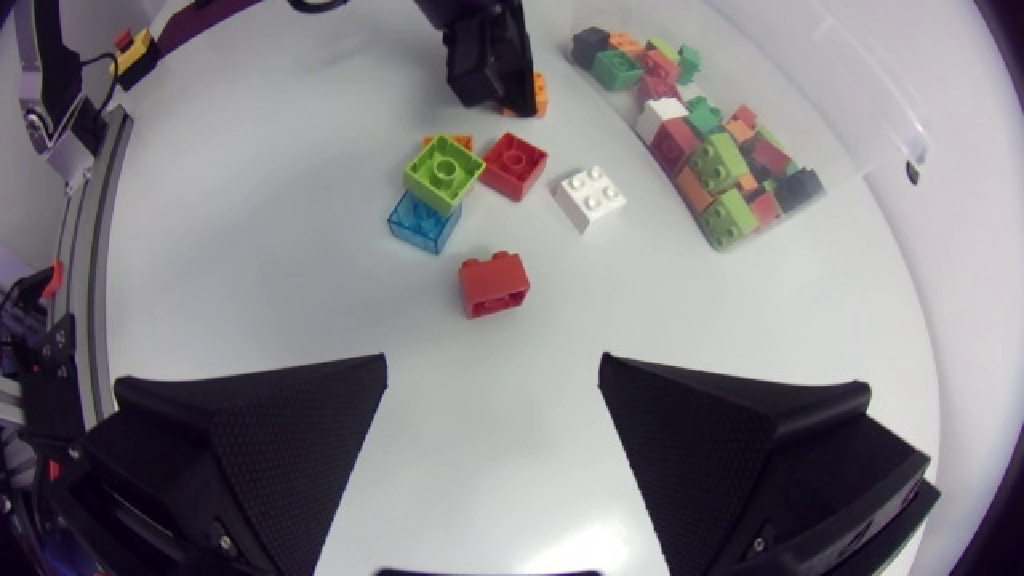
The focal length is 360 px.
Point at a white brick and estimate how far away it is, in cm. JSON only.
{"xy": [591, 196], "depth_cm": 21.4}
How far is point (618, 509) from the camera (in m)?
0.164
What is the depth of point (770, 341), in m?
0.209
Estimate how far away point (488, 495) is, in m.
0.165
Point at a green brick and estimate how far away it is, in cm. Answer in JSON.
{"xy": [444, 168], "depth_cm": 19.1}
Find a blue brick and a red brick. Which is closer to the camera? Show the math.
Blue brick: at (420, 220), depth ≈ 19.8 cm
Red brick: at (492, 280), depth ≈ 17.7 cm
Depths: 17.7 < 19.8
Closer to the camera: red brick
